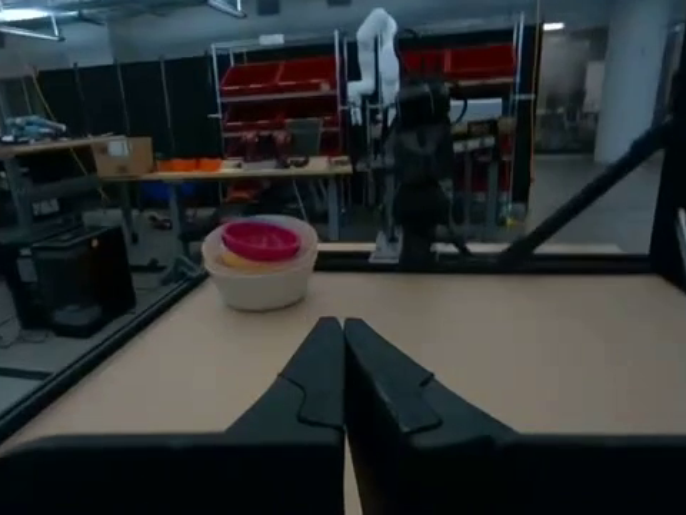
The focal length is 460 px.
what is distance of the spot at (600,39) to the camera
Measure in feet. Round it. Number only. 15
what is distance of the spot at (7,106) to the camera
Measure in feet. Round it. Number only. 15
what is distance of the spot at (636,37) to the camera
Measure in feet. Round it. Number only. 15
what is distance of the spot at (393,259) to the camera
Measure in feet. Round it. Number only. 3
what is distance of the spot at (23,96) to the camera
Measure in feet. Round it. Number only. 15
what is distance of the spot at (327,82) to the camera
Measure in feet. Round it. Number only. 12
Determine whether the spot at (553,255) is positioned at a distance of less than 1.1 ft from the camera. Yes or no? No
